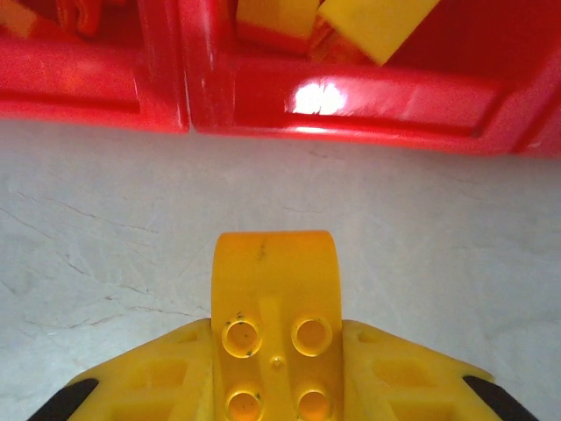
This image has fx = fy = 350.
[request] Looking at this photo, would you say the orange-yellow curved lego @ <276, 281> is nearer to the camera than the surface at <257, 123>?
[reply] Yes
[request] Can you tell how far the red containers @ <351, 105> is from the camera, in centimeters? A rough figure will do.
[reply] 12cm
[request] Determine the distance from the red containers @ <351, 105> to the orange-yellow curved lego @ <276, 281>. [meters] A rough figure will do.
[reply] 0.07m
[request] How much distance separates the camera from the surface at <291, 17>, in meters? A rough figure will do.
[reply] 0.13m
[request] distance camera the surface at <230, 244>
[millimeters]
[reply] 90mm
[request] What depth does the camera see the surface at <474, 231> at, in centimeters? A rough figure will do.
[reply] 16cm
